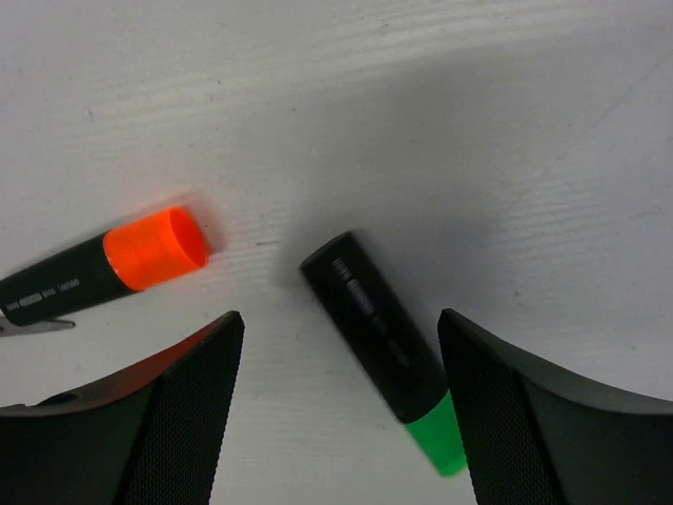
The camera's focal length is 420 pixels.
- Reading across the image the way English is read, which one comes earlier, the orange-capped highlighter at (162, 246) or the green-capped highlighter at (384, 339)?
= the orange-capped highlighter
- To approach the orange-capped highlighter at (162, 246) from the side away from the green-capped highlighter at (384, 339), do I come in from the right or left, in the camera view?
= left
